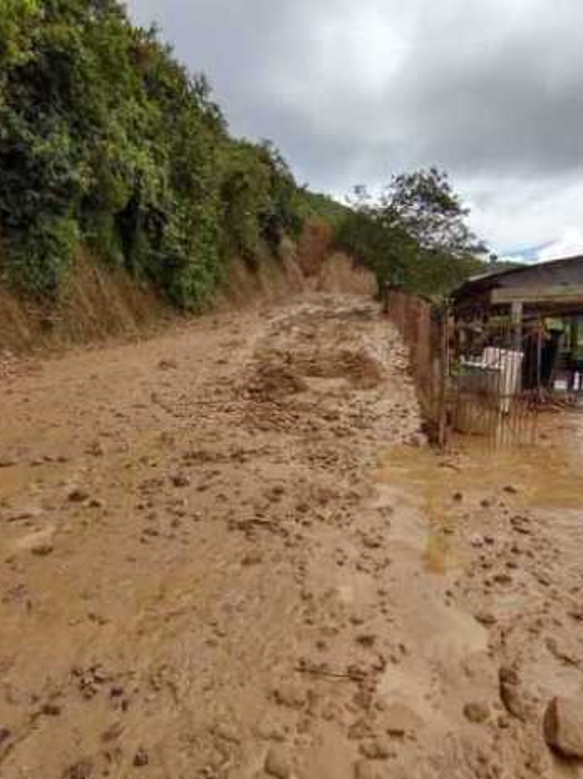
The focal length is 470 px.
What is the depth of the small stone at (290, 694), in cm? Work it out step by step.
Edges: (273, 694), (309, 694)
Actual size: about 14.2 cm
Size in pixels = 309 - 273 = 36 px
Depth = focal length * actual size / size in pixels = 470 * 14.2 / 36 = 185.4 cm
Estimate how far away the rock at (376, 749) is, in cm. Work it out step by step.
Edges: (360, 750), (396, 752)
Actual size: about 12.5 cm
Size in pixels = sqrt((396 - 360)^2 + (752 - 750)^2) = 36 px
Depth = focal length * actual size / size in pixels = 470 * 12.5 / 36 = 163.2 cm
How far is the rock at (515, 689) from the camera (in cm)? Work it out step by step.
Edges: (502, 666), (522, 719)
Actual size: about 24.1 cm
Size in pixels = sqrt((522 - 502)^2 + (719 - 666)^2) = 57 px
Depth = focal length * actual size / size in pixels = 470 * 24.1 / 57 = 198.7 cm
